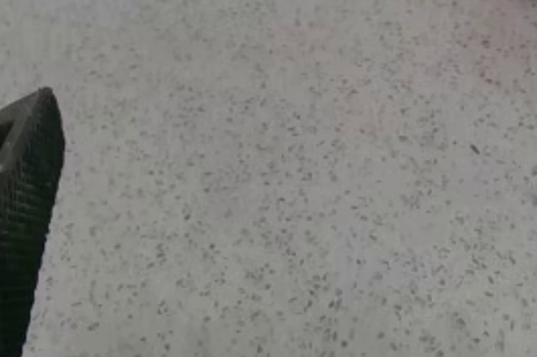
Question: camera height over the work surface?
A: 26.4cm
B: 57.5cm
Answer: A

